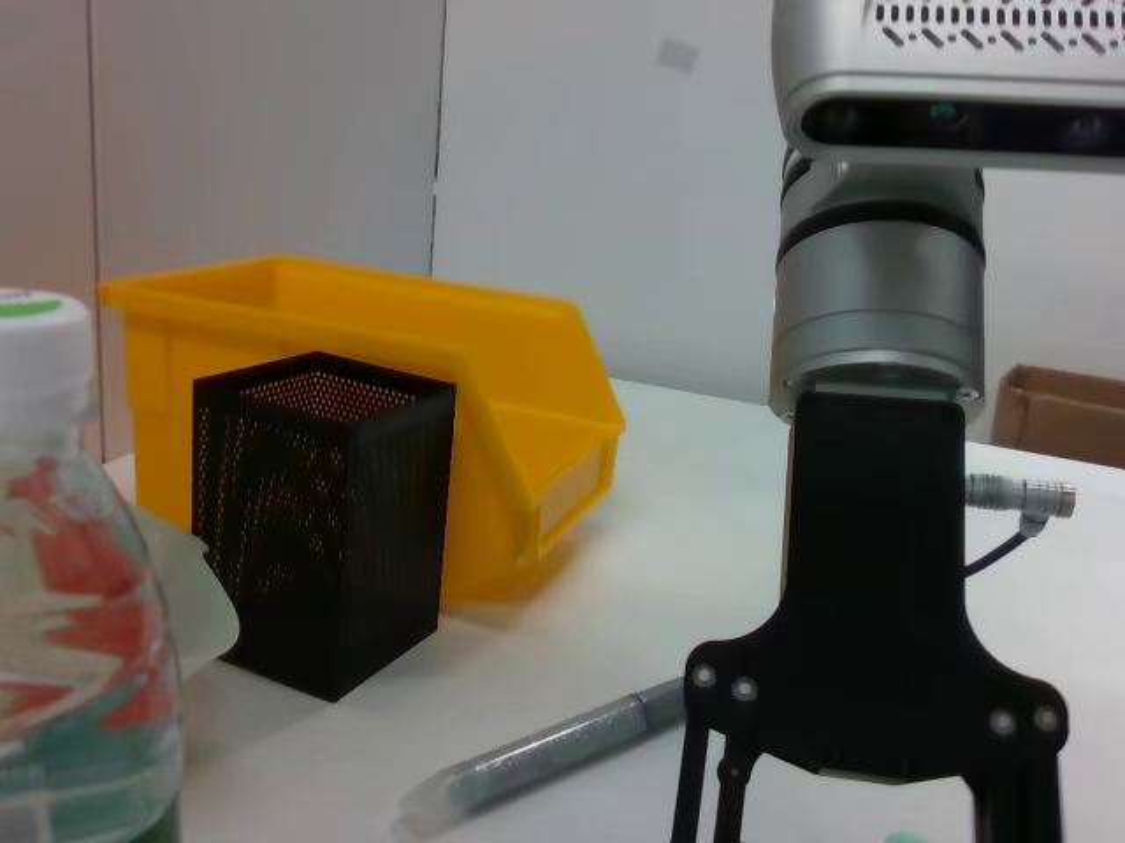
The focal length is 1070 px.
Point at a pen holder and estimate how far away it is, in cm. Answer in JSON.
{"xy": [322, 448], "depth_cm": 37.0}
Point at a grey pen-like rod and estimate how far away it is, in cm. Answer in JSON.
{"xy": [540, 756], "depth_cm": 36.0}
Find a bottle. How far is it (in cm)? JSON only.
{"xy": [92, 736], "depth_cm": 18.5}
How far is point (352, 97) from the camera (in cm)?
78.0
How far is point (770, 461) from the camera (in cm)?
72.7
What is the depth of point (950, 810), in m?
0.374
